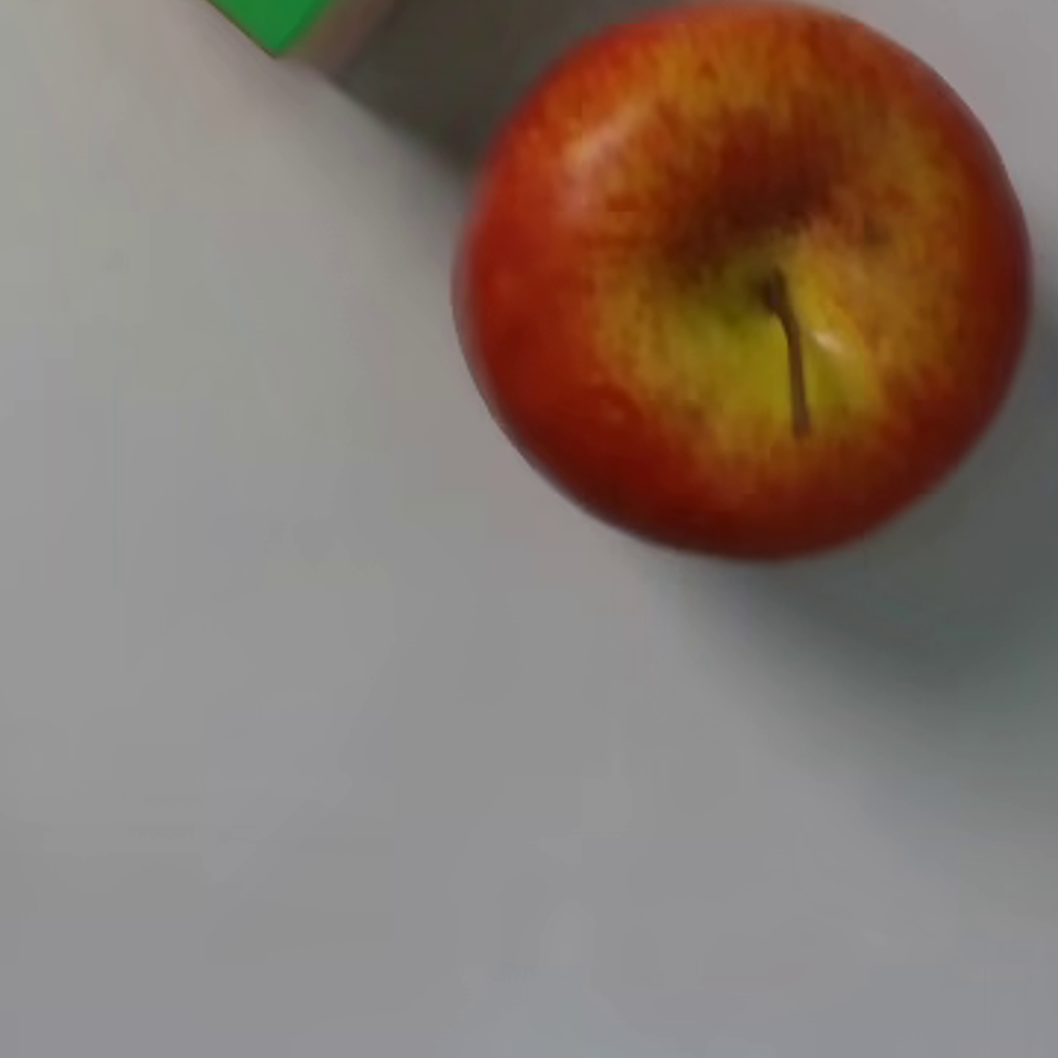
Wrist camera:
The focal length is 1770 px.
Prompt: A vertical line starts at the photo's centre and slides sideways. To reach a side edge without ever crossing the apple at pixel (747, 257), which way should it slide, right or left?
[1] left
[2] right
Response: 1

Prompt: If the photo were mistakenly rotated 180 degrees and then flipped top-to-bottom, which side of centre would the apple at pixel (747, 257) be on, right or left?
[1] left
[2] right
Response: 1

